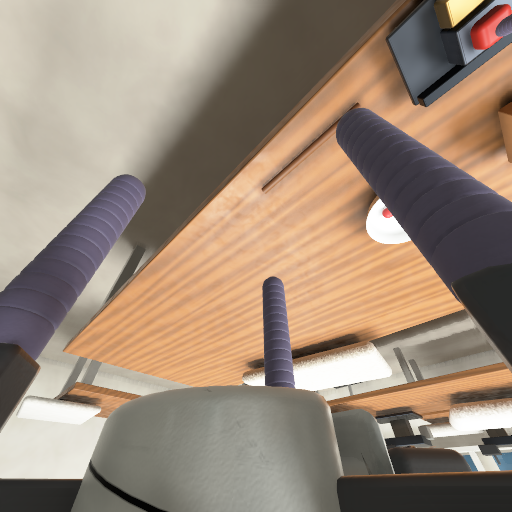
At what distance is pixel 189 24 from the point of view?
2.922ft

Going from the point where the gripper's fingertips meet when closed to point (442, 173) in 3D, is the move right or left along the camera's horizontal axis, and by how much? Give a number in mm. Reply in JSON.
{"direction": "right", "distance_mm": 45}

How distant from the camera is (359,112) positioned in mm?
90

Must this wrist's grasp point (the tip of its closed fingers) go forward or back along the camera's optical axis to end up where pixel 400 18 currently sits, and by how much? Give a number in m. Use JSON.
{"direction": "forward", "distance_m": 0.202}

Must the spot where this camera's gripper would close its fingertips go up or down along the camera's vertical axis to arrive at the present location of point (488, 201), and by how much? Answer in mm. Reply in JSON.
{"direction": "down", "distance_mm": 18}

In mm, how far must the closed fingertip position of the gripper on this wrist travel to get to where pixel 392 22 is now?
439

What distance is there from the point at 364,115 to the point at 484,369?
85.82 inches

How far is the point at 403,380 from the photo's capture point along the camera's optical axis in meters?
3.467

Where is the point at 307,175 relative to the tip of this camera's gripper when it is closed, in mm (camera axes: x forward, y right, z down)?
(373, 120, -154)

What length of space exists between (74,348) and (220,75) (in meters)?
1.477

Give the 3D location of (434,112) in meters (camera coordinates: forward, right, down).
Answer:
(0.426, 0.335, -0.270)

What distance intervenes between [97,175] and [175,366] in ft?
3.927

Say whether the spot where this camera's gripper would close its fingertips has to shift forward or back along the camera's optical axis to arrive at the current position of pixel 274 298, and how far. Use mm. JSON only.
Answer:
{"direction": "forward", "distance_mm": 22}

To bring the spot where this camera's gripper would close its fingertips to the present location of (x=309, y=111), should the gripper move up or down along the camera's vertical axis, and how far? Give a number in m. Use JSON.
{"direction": "up", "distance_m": 0.243}

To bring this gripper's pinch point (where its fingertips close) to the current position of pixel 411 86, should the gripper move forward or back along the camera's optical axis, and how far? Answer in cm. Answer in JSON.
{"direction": "forward", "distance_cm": 23.4}

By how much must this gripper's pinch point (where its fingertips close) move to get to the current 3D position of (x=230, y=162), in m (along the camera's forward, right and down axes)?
(1.129, -0.139, -0.495)

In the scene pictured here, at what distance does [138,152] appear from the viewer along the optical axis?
4.032 feet

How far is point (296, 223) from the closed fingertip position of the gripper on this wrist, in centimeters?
48.2

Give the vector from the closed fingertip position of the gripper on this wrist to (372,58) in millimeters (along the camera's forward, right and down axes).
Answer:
(234, 195, -297)

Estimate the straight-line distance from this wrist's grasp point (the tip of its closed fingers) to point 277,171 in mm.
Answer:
403
